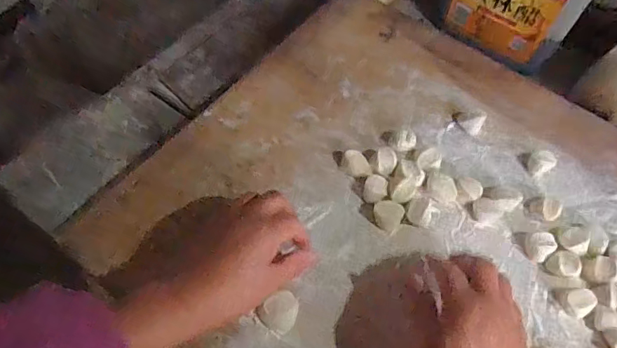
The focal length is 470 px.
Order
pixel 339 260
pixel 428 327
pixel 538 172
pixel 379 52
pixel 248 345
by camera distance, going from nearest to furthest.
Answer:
1. pixel 428 327
2. pixel 248 345
3. pixel 339 260
4. pixel 538 172
5. pixel 379 52

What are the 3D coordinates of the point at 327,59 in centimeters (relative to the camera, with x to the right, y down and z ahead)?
(2.3, -13.7, 56.4)

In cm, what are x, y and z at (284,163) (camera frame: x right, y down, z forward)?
(-2.5, -1.1, 49.2)

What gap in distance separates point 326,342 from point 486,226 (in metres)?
0.19

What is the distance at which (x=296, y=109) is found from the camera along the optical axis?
0.53m

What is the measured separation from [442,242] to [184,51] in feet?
1.24

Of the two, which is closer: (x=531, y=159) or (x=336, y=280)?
(x=336, y=280)

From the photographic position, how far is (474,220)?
18.33 inches

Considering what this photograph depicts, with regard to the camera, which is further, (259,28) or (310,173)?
(259,28)

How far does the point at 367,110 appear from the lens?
530 mm

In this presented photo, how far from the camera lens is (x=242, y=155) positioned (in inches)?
19.51

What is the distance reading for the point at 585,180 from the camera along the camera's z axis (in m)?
0.49

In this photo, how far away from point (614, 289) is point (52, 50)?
987mm

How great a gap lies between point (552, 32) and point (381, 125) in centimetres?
22.1

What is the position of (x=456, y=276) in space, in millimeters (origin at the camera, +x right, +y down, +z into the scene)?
(116, 81, 371)

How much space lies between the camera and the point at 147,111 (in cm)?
55.1

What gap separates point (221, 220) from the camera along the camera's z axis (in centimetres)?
39.6

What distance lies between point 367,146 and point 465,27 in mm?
224

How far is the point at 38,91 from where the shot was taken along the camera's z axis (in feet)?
3.12

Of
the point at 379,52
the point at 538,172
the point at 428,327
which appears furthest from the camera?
the point at 379,52

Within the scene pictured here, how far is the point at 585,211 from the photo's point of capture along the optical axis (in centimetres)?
47.9

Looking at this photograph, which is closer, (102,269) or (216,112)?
(102,269)

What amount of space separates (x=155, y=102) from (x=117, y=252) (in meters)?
0.20
